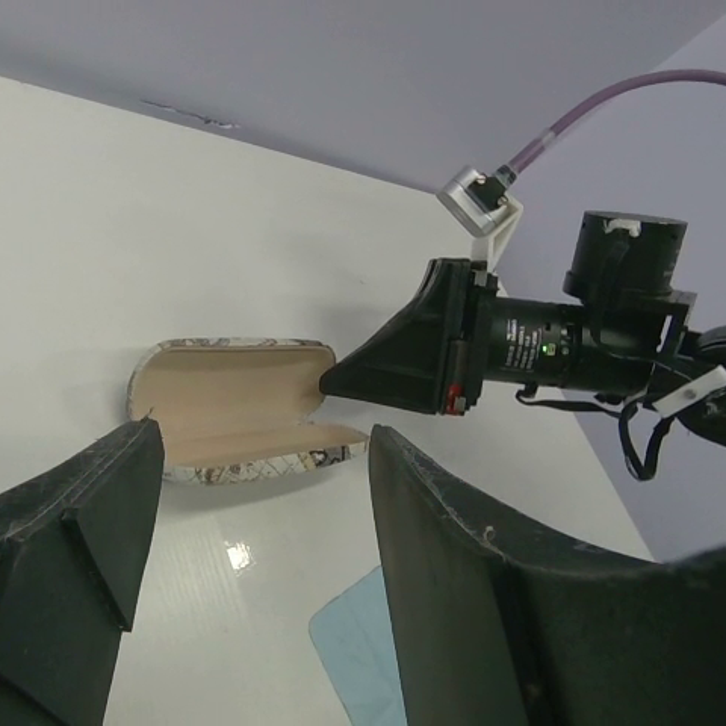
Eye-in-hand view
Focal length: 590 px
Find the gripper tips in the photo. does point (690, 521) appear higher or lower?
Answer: Point (690, 521) is lower in the photo.
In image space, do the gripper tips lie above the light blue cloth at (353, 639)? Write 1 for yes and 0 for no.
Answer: 1.
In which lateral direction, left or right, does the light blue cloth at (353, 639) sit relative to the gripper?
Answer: Right, I think.
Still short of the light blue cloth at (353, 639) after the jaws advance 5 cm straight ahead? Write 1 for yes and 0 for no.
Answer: 0
